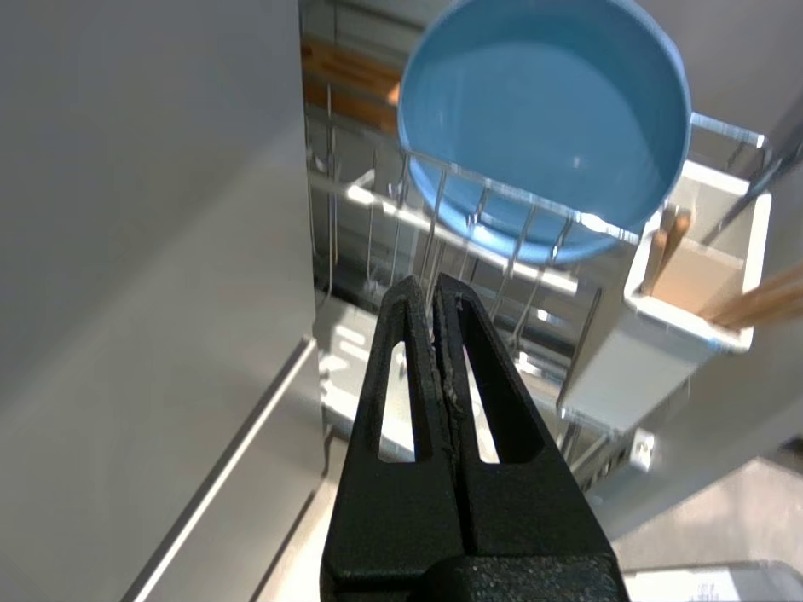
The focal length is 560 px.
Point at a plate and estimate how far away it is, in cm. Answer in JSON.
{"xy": [543, 128], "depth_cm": 42.3}
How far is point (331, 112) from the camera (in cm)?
48.2
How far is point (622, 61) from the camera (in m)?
0.369
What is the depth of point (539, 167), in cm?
43.7
